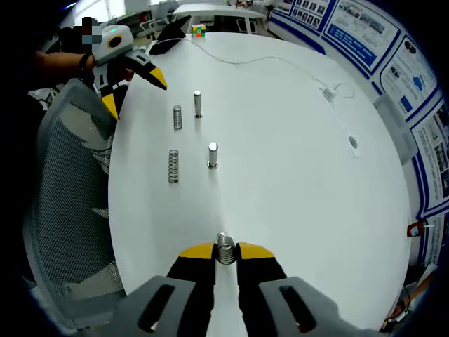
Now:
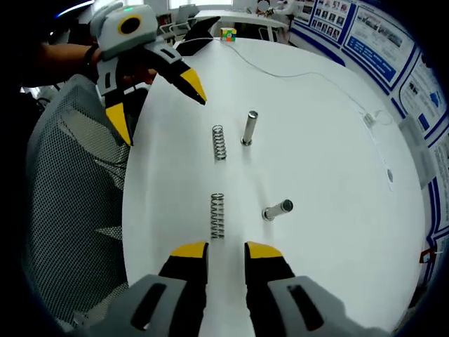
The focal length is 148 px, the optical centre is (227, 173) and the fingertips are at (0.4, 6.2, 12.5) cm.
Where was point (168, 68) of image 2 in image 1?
[141, 68]
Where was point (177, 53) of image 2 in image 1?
[148, 56]
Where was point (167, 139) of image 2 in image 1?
[143, 119]
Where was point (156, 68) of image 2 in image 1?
[133, 69]
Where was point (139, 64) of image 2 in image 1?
[122, 67]
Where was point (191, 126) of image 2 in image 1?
[159, 108]
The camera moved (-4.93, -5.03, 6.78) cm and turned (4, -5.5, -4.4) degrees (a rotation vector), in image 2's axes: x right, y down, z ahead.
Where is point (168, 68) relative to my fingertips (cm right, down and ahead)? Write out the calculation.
Match in image 1: (141, 68)
Lens distortion: too large to triangulate
Depth ≈ 13.3 cm
Right of the camera ≈ -7.0 cm
Down from the camera ≈ -12.4 cm
From the fingertips = (right, down, depth) − fingertips = (-7.0, -12.4, 13.3) − (0.4, 6.2, 12.5) = (-7.4, -18.6, 0.8) cm
Between the fingers? no
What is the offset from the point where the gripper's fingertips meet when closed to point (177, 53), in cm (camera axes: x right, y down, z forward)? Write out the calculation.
Match in image 1: (148, 56)
Lens distortion: too large to triangulate
Depth ≈ 13.1 cm
Right of the camera ≈ -6.1 cm
Down from the camera ≈ -14.9 cm
From the fingertips = (right, down, depth) − fingertips = (-6.1, -14.9, 13.1) − (0.4, 6.2, 12.5) = (-6.5, -21.1, 0.6) cm
Between the fingers? no
